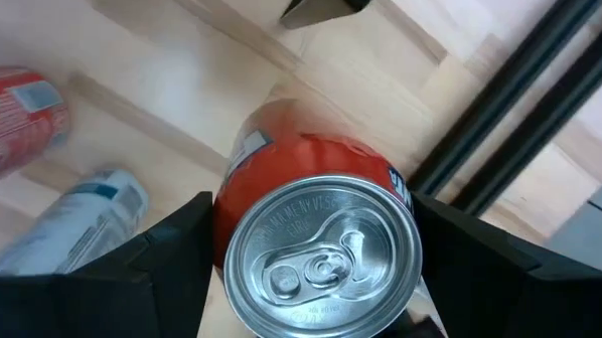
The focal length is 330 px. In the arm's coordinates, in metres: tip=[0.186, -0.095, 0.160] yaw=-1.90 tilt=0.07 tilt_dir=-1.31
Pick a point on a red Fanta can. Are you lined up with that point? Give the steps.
Red Fanta can: at (318, 238)
Going straight down, the gripper lands at: (324, 211)
Gap right in the picture ≈ -0.005 m
Gap up in the picture ≈ 0.002 m
Picture right, in the arm's axes = (cos(yaw), sin(yaw)) = (cos(-1.90), sin(-1.90)) = (-0.323, -0.946)
Picture up, in the arm's axes = (-sin(yaw), cos(yaw)) = (0.946, -0.323)
Move = gap right × picture right + gap up × picture up = -0.005 × (-0.323, -0.946) + 0.002 × (0.946, -0.323) = (0.004, 0.004) m
Goal = tip + move = (0.186, -0.095) + (0.004, 0.004) = (0.190, -0.091) m
Length of the move = √(0.004² + 0.004²) = 0.006 m
Lined up (within 0.02 m)? 0.006 < 0.02, so yes
